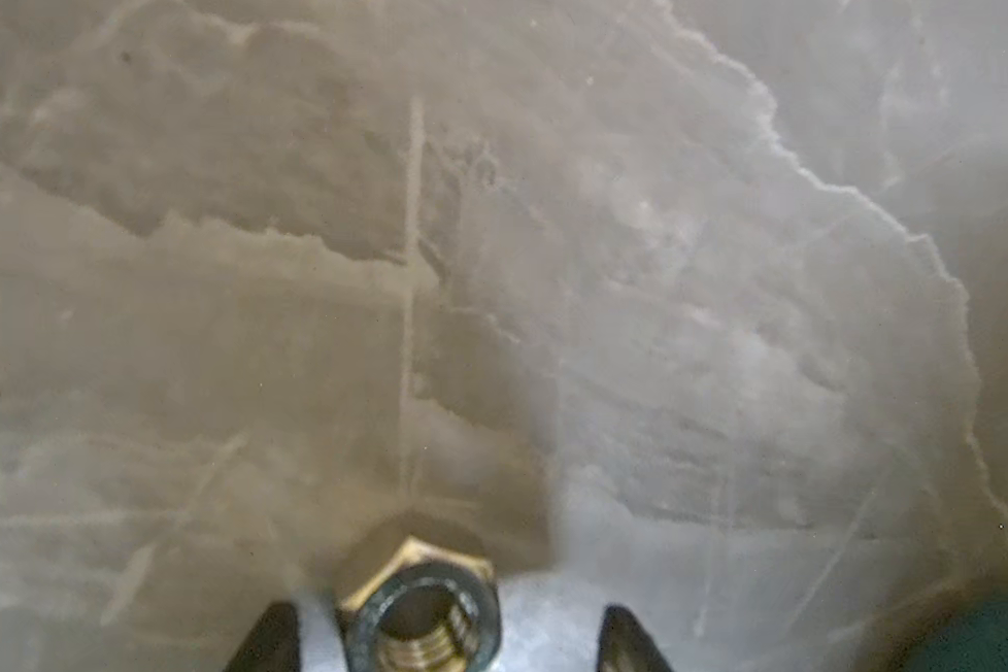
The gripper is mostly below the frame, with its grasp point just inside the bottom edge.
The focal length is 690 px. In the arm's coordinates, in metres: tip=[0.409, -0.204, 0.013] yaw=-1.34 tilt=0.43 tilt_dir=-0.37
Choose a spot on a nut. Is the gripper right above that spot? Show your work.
Nut: pixel (413, 583)
Going straight down, the gripper lands at: (429, 625)
Error right in the picture ≈ -0.003 m
Error up in the picture ≈ 0.007 m
Picture right, in the arm's axes = (cos(yaw), sin(yaw)) = (cos(-1.34), sin(-1.34)) = (0.229, -0.973)
Picture up, in the arm's axes = (-sin(yaw), cos(yaw)) = (0.973, 0.229)
Move = error right · picture right + error up · picture up = -0.003 · (0.229, -0.973) + 0.007 · (0.973, 0.229) = (0.006, 0.005) m
Goal = tip + move = (0.409, -0.204) + (0.006, 0.005) = (0.415, -0.199) m
Length of the move = √(0.006² + 0.005²) = 0.008 m
Lined up (within 0.02 m)? 0.008 < 0.02, so yes
